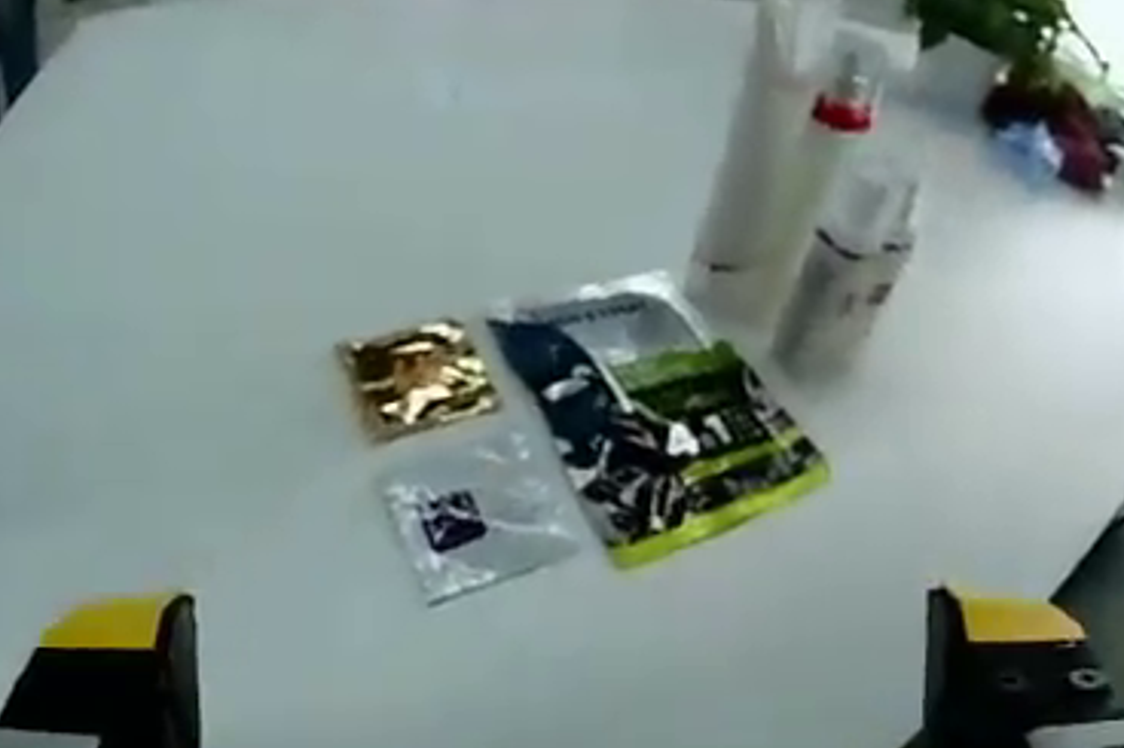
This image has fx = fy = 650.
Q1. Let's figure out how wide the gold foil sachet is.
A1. It's about 2.4in across.

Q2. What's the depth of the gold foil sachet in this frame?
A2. Maybe 11.6in.

